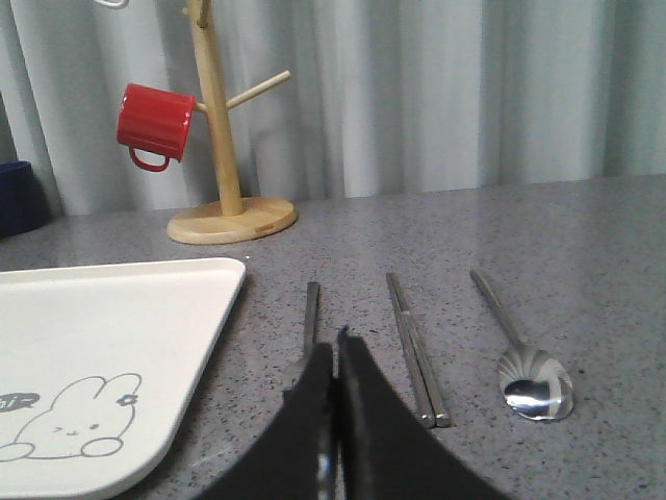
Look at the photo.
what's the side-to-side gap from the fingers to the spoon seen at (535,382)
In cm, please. Right 10.7 cm.
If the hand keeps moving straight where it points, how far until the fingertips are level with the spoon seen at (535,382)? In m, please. ~0.135 m.
